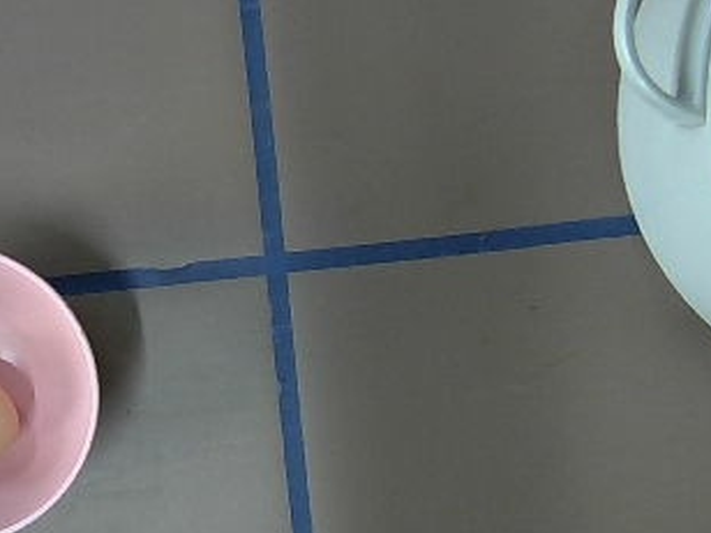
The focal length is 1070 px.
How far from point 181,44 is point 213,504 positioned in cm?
22.3

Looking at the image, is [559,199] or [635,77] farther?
[559,199]

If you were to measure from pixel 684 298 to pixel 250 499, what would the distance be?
0.759 ft

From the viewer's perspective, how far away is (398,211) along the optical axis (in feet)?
1.684

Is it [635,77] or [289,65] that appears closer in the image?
[635,77]

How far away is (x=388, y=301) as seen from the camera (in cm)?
51.7

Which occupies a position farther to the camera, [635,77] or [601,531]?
[601,531]

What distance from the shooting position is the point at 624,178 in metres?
0.517

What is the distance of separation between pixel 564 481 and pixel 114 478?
0.723ft

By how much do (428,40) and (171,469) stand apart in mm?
240

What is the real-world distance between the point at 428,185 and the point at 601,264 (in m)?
0.091

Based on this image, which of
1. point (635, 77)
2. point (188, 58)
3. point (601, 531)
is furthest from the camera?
point (601, 531)

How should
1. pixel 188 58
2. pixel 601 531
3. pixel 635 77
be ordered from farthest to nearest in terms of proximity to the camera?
1. pixel 601 531
2. pixel 188 58
3. pixel 635 77

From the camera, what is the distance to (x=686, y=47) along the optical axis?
0.417 m

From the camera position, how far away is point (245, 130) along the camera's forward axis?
0.505 m

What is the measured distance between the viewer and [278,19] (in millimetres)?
502

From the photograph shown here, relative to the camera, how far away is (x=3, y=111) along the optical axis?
49.7 centimetres

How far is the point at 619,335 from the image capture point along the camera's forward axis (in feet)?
1.723

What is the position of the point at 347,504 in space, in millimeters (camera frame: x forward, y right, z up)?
(524, -4, -117)

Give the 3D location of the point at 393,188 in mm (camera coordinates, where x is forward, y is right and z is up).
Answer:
(512, 18, 37)

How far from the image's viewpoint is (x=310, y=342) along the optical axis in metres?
0.516

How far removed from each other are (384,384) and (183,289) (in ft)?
0.353

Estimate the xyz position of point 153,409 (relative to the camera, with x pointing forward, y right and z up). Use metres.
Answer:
(0.514, -0.099, -0.070)
